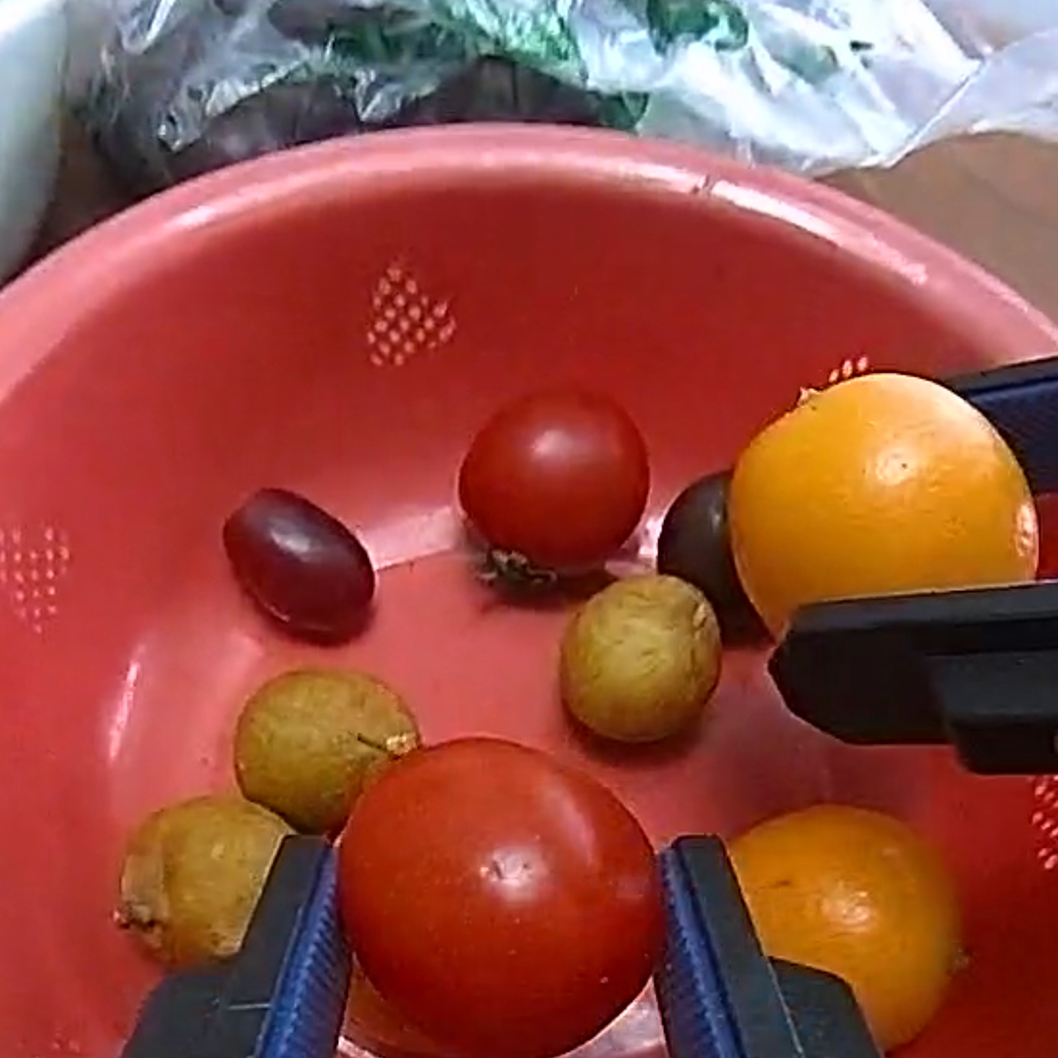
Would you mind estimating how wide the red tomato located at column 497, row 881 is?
Approximately 1.3 inches
